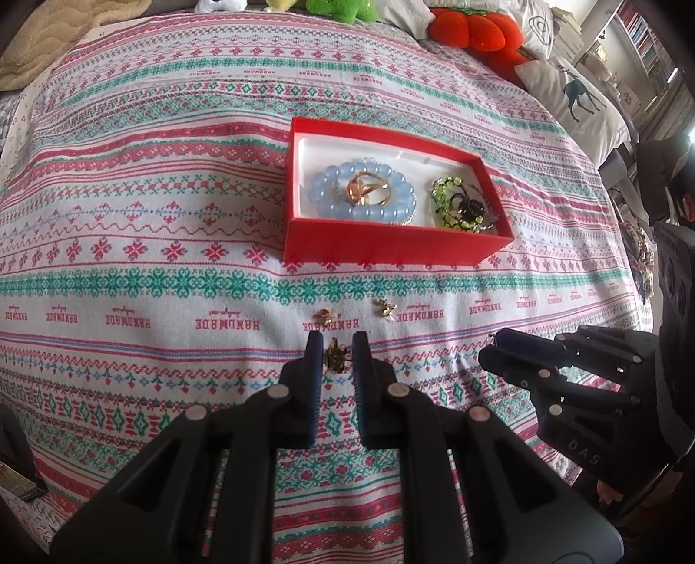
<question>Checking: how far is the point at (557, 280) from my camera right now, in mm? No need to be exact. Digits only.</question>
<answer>269</answer>
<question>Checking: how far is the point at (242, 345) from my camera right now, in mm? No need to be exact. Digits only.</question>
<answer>154</answer>
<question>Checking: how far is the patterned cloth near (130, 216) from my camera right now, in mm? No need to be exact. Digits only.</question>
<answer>147</answer>
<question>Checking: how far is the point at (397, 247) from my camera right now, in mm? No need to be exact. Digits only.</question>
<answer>186</answer>
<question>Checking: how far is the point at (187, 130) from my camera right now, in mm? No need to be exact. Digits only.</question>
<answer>196</answer>
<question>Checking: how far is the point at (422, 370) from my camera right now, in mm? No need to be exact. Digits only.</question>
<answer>182</answer>
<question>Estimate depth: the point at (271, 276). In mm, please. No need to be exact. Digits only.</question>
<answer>180</answer>
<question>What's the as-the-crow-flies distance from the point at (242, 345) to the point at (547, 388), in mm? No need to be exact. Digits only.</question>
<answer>176</answer>
